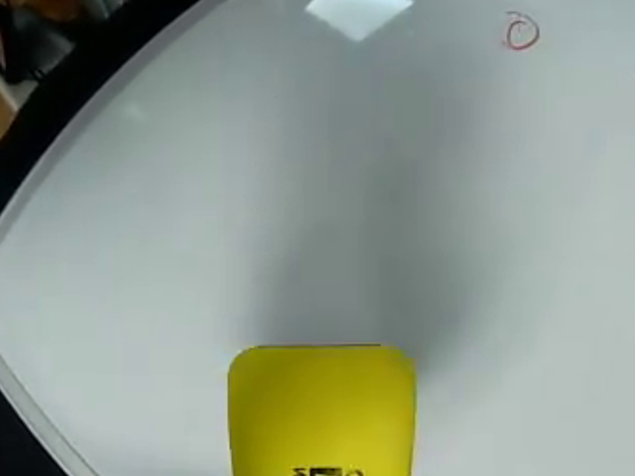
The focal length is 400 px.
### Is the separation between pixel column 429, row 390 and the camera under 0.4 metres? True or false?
true

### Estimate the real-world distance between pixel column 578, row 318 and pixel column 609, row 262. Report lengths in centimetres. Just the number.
4.0

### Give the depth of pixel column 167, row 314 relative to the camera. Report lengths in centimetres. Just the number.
18.6

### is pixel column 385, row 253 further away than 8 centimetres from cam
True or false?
true

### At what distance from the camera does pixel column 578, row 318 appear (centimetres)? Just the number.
18.0

